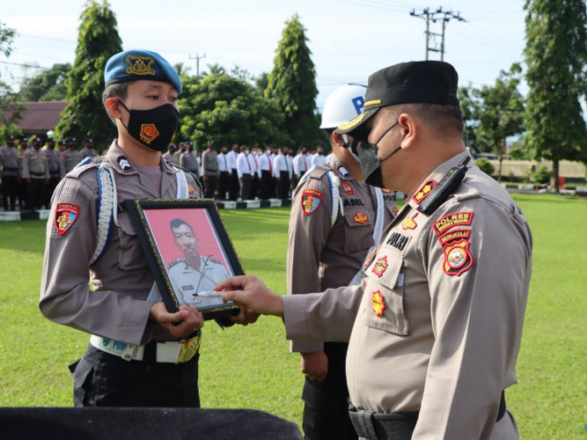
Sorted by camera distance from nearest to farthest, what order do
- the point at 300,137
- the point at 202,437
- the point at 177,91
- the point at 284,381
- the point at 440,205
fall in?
1. the point at 202,437
2. the point at 440,205
3. the point at 177,91
4. the point at 284,381
5. the point at 300,137

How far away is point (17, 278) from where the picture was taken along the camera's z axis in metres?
7.96

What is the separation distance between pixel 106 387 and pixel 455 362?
1.44 m

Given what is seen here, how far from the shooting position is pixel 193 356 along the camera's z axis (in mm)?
2585

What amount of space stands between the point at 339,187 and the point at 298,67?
3374 centimetres

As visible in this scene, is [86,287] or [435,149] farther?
[86,287]

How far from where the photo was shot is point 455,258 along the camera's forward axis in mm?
1531

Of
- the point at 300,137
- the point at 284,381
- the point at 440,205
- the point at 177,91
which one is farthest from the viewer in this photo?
the point at 300,137

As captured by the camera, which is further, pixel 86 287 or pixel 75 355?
pixel 75 355

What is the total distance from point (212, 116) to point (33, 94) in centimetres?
4636

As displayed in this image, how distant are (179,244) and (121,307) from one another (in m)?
0.31

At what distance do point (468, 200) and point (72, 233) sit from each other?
55.9 inches

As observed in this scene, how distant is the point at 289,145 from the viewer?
1400 inches

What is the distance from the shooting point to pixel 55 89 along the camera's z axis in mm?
66715

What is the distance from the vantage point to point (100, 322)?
2295 millimetres

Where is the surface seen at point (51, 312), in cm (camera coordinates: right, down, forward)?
(-89, 34, 232)

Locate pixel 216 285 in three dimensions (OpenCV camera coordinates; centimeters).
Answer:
(-30, 25, 242)

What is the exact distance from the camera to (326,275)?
10.6 ft

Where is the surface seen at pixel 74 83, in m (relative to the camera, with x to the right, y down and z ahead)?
(-9.65, -6.02, 27.71)

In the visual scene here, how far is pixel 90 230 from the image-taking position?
2.33 m

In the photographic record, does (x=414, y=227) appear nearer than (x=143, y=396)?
Yes

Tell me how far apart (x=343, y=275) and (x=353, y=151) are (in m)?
1.07

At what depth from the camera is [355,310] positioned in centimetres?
246
